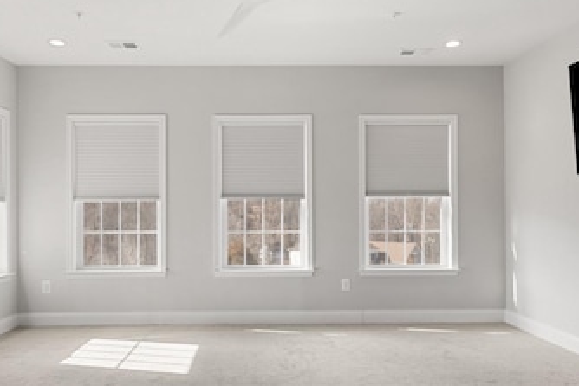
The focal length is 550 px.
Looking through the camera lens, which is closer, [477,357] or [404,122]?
[477,357]

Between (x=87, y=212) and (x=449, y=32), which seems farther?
(x=87, y=212)

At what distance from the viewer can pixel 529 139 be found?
525 cm

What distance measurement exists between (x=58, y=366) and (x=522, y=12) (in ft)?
14.3

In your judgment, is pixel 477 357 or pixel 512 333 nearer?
pixel 477 357

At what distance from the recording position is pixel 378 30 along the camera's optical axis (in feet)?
15.3

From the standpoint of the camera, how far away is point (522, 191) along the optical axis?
540cm

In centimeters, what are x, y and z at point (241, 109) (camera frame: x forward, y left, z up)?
(565, 49, 84)

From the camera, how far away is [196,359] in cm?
418

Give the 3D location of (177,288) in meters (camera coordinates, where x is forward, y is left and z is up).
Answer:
(5.54, 1.14, -0.97)

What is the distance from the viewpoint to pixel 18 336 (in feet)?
16.3

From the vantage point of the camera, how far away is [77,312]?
5.45 metres

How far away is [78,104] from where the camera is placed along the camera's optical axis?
554 centimetres

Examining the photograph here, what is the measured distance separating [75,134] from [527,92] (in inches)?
173

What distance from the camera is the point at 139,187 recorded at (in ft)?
18.3

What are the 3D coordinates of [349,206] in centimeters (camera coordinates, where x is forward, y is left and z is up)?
(567, -60, -15)

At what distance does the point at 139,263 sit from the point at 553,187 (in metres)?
3.97

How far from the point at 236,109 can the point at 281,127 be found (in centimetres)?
49

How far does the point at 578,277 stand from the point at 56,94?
505 centimetres

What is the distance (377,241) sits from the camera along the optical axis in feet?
18.9

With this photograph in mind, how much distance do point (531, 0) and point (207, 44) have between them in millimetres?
2596
